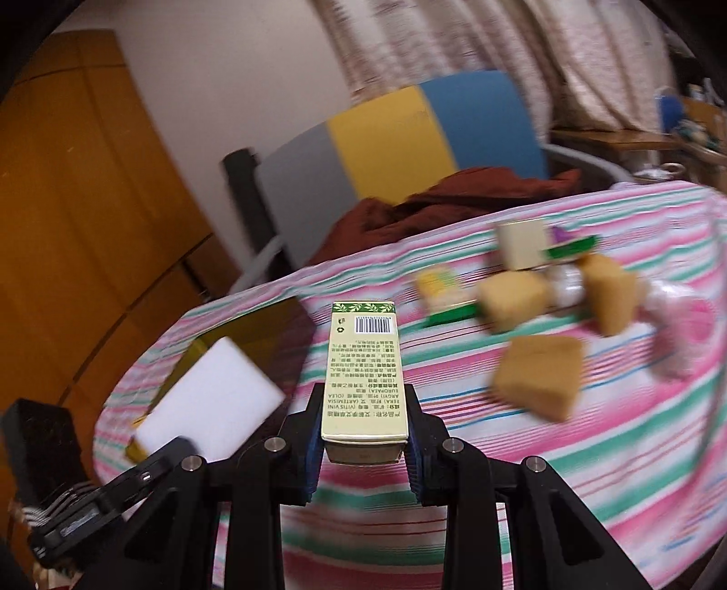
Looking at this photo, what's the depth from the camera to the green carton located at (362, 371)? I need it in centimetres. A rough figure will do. Approximately 11 centimetres.
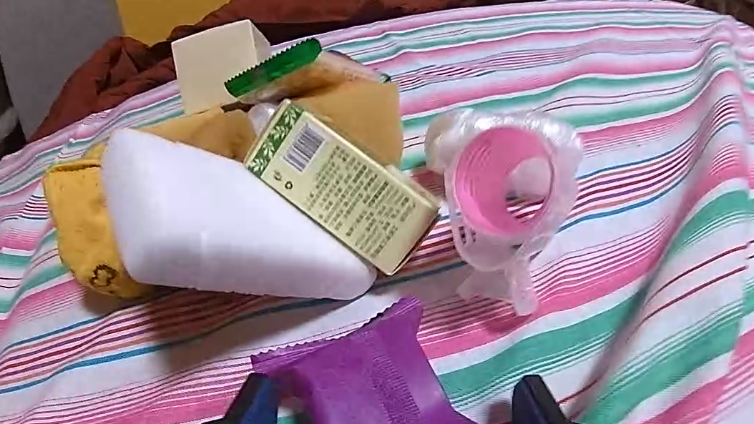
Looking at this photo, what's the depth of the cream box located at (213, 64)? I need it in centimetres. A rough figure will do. Approximately 22 centimetres.
